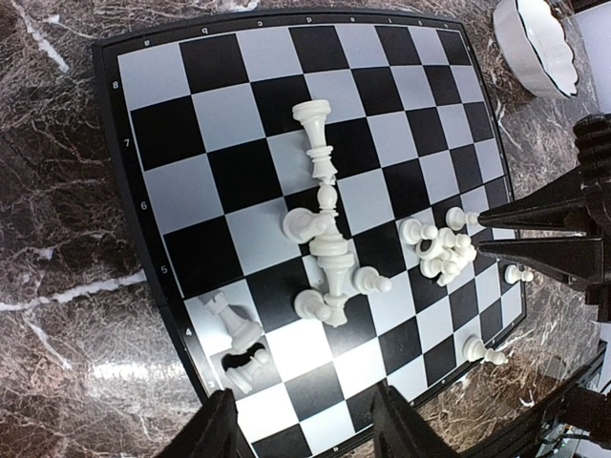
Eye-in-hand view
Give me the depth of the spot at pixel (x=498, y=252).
16.6 cm

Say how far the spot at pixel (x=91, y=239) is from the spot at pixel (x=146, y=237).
3.6 cm

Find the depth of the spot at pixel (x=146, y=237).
14.3 cm

